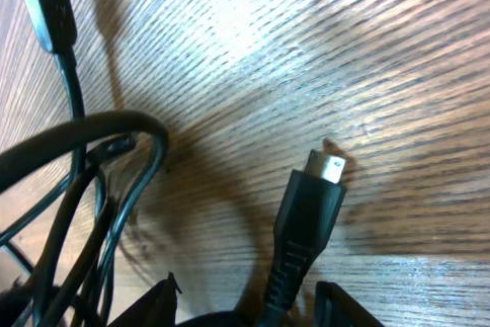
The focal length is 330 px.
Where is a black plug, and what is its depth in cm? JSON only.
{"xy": [52, 11], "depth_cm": 10.6}
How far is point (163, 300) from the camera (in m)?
0.081
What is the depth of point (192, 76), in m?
0.109
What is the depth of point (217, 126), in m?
0.113
